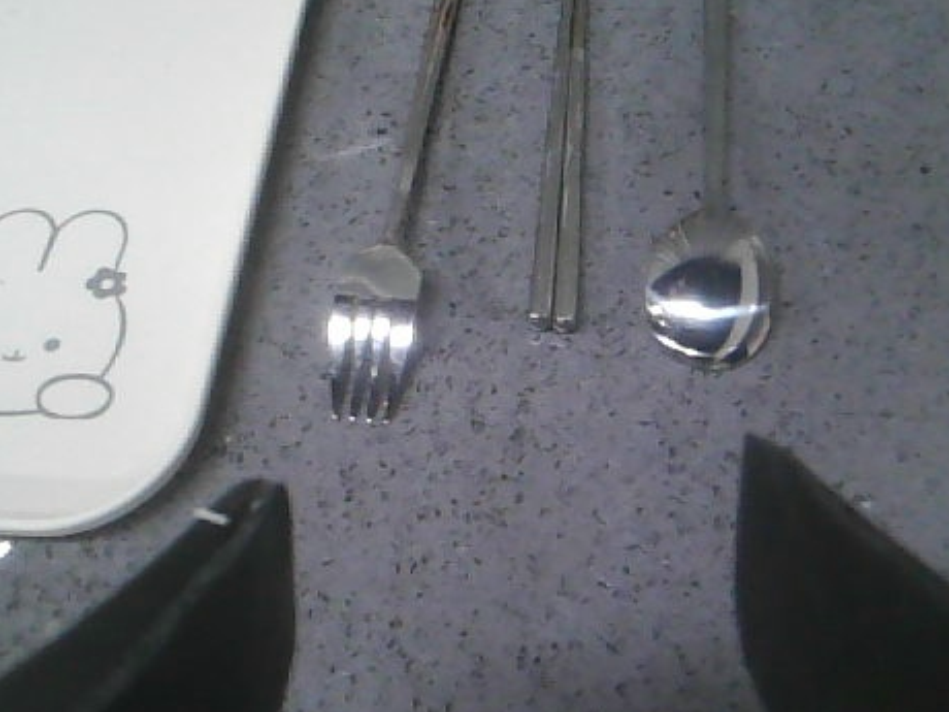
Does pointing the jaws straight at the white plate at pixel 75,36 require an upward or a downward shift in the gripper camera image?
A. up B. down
A

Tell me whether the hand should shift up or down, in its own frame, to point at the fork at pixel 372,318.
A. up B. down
B

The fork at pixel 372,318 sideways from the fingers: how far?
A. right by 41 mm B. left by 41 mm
B

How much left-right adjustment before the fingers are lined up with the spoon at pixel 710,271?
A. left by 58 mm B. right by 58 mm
B

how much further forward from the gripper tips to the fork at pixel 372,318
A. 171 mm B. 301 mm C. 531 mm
A

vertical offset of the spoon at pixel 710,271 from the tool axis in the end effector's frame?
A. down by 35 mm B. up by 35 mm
A

